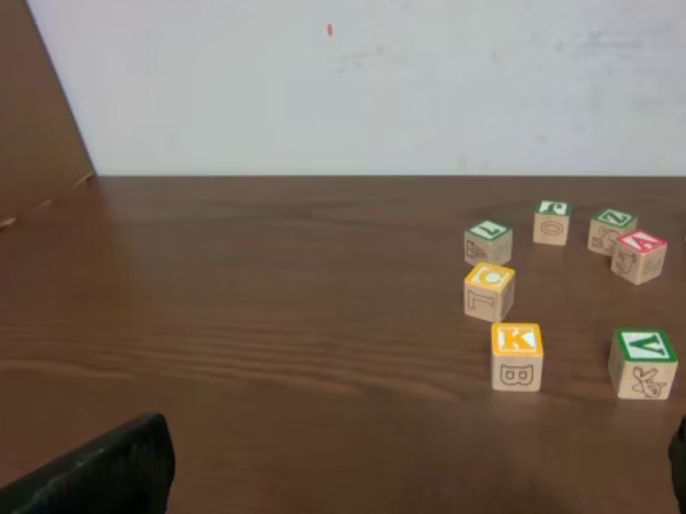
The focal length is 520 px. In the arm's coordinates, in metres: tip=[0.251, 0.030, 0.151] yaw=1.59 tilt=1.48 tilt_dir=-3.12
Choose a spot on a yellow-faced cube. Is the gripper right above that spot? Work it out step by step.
Yellow-faced cube: at (518, 349)
Spot straight below the gripper: below the image
Gap right in the image: about 0.056 m
Gap up in the image: about 0.174 m
Image right, in the arm's axes = (cos(yaw), sin(yaw)) = (cos(1.59), sin(1.59)) = (-0.019, 1.000)
Image up, in the arm's axes = (-sin(yaw), cos(yaw)) = (-1.000, -0.019)
Move = gap right * image right + gap up * image up = 0.056 * (-0.019, 1.000) + 0.174 * (-1.000, -0.019) = (-0.175, 0.053) m
Target = tip + move = (0.251, 0.030) + (-0.175, 0.053) = (0.076, 0.083) m
Distance to move = sqrt((-0.175)^2 + 0.053^2) = 0.183 m
Lined up (within 0.02 m)? 0.183 >= 0.02, so no
